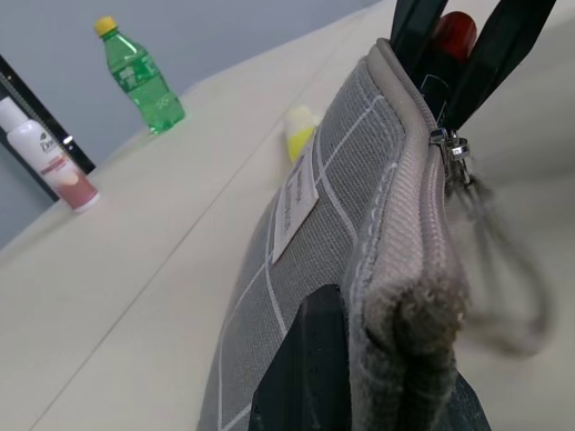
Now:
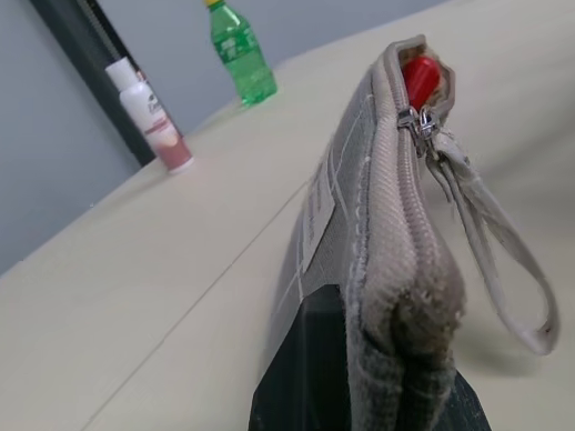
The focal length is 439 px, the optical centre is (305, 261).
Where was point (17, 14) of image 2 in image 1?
out of view
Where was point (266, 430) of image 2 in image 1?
on the gripper
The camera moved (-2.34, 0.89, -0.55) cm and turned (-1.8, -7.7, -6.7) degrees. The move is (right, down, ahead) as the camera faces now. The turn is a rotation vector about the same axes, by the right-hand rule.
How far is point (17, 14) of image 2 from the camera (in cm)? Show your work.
Match in image 1: out of view, so can't triangulate
Depth ≈ 75.4 cm
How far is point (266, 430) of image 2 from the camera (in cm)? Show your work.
Match in image 1: it moves with the camera, so can't triangulate
Depth ≈ 6.3 cm
